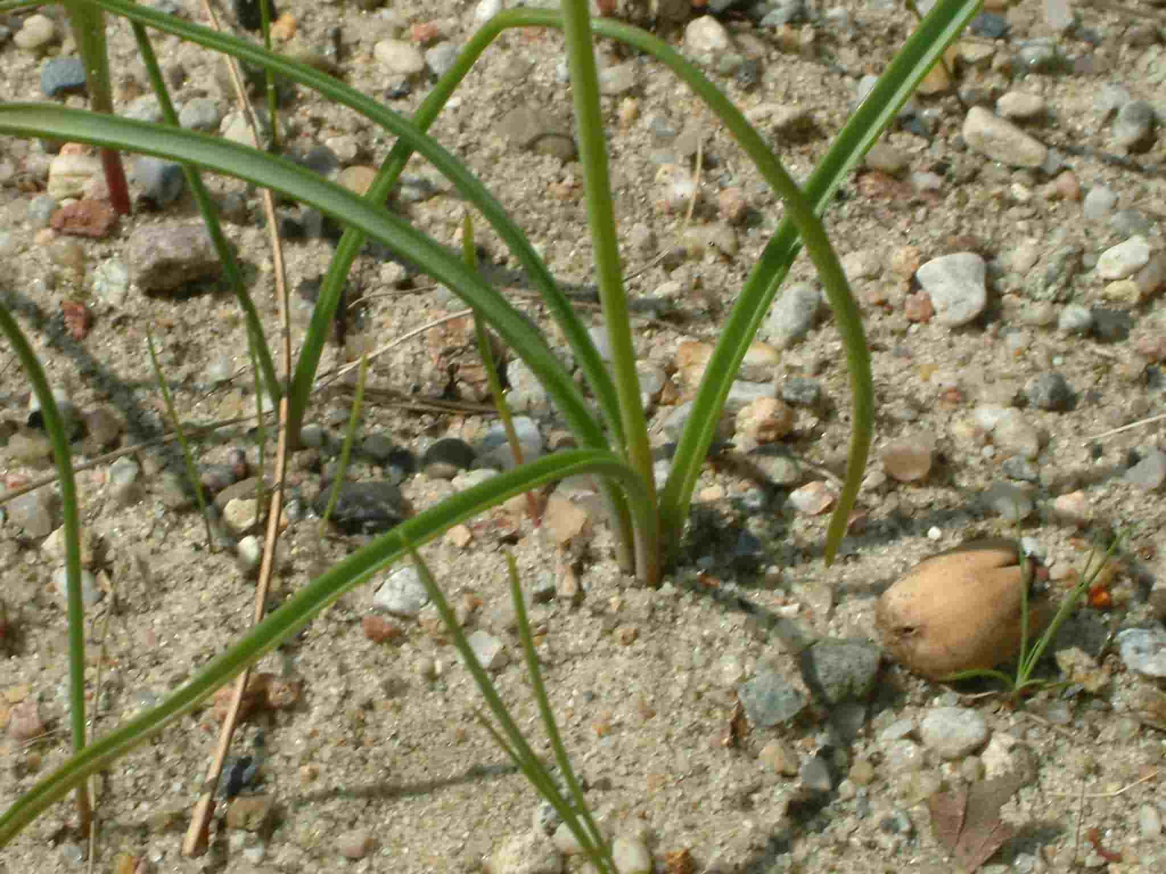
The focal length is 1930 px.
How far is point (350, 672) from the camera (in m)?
0.277
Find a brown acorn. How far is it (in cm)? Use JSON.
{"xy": [961, 610], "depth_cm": 26.6}
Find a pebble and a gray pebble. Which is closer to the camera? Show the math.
Pebble: at (364, 506), depth ≈ 29.0 cm
Gray pebble: at (1002, 140), depth ≈ 32.8 cm
Depths: 29.0 < 32.8
Answer: pebble
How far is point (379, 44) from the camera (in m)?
0.343
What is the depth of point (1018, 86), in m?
0.338
